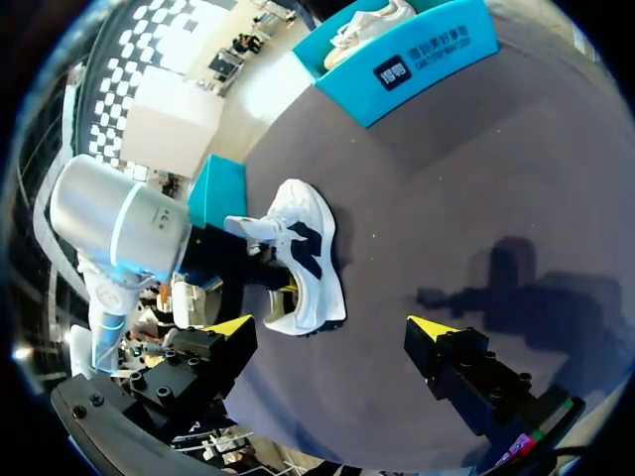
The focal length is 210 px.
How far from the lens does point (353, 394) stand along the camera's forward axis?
0.957 ft

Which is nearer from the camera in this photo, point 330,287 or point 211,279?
point 211,279

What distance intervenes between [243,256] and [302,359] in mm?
266

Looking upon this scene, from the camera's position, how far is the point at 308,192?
0.366 metres

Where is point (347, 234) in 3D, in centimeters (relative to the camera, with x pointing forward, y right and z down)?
(34.8, 2.7, -1.5)

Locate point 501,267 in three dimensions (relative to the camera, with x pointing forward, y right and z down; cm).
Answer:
(19.2, 20.8, 2.9)

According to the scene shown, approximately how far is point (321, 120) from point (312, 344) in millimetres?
495

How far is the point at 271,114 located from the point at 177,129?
3436mm

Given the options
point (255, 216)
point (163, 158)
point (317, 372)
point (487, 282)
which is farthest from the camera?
point (163, 158)

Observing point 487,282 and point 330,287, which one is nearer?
point 487,282

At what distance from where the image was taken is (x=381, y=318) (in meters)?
0.288

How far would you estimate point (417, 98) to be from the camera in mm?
285

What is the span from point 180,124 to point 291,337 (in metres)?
5.818

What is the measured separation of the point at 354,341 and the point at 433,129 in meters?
0.364

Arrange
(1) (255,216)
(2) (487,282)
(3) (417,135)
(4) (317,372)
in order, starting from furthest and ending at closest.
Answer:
1. (1) (255,216)
2. (4) (317,372)
3. (3) (417,135)
4. (2) (487,282)

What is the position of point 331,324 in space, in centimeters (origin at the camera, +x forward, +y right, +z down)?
(34.3, 0.1, 14.1)

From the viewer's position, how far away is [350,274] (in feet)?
1.095

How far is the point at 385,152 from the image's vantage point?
1.049 ft

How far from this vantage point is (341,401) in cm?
30.4

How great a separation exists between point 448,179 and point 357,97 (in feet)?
0.647

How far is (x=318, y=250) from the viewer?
33.9cm

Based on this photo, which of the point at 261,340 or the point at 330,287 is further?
the point at 261,340

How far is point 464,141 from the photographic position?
0.233m
